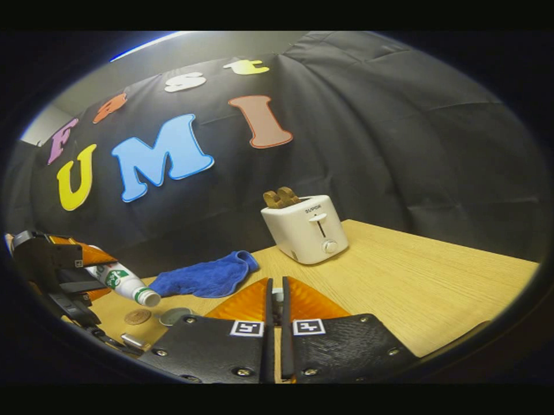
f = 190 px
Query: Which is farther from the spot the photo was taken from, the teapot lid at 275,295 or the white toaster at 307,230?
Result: the white toaster
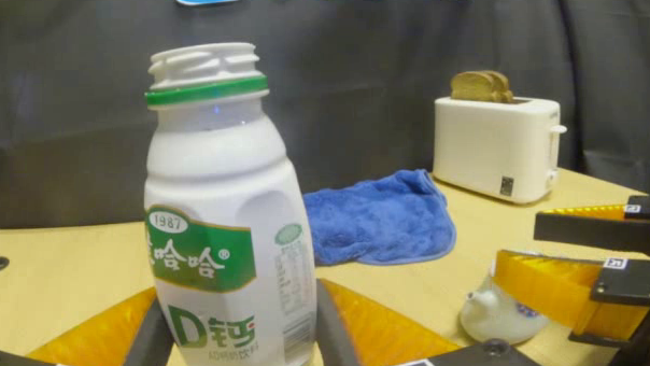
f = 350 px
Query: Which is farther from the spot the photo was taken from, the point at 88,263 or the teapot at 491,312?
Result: the point at 88,263
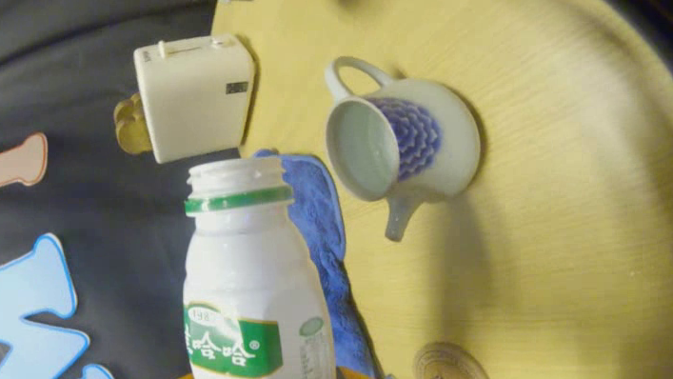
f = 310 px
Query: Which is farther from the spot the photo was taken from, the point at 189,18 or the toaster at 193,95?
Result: the point at 189,18
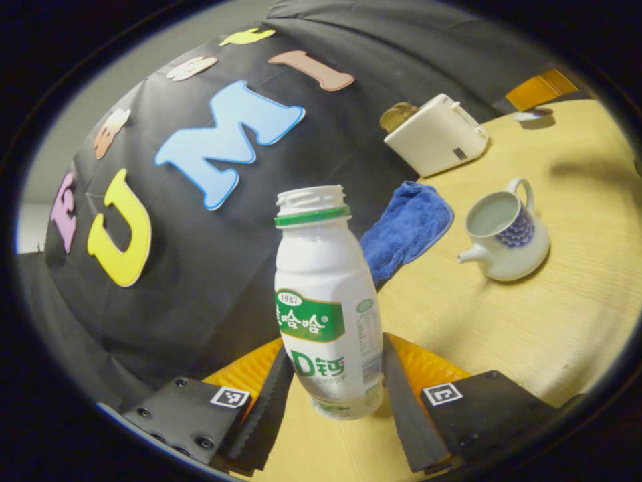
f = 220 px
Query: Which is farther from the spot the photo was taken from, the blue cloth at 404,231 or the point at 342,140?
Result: the point at 342,140
